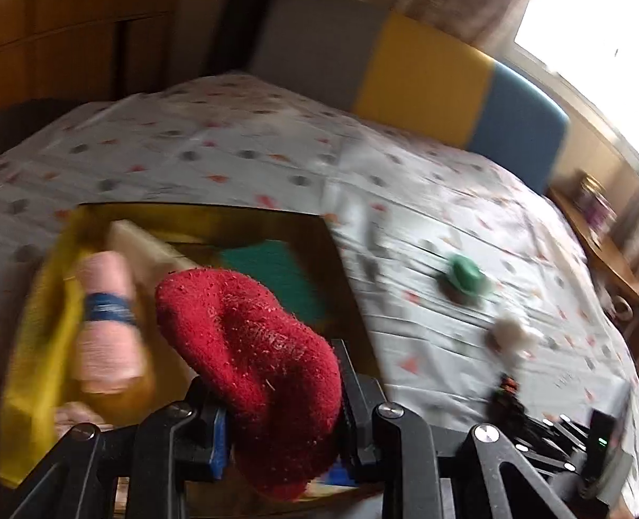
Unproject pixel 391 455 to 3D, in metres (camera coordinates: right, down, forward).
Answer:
(0.019, 0.048, 0.069)

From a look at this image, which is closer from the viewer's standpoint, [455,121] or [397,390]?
[397,390]

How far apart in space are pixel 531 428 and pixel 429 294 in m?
0.218

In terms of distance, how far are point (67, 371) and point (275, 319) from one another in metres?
0.229

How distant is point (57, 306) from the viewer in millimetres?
221

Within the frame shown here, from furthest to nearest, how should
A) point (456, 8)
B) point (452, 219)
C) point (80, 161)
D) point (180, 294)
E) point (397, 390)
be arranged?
point (456, 8)
point (452, 219)
point (80, 161)
point (397, 390)
point (180, 294)

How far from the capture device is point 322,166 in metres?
0.552

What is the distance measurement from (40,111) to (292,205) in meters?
0.644

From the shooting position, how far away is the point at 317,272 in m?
0.358

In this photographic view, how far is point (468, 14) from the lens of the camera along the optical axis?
0.793 m

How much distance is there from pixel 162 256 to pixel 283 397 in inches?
8.96

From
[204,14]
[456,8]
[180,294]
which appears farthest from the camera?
[204,14]

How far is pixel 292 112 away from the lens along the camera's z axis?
688 millimetres

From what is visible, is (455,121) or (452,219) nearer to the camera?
(452,219)

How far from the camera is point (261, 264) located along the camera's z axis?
0.303m

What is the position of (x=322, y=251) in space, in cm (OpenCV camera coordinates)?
(0.3, -0.9, 35.7)

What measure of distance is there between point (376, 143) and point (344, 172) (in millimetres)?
172

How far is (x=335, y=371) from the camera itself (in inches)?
3.49

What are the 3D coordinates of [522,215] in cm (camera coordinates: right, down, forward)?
(49.9, -10.7, 67.8)

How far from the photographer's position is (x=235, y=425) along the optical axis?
0.262ft

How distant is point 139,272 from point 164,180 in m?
0.197

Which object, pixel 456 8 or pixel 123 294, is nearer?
pixel 123 294

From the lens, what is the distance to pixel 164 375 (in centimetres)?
22.8
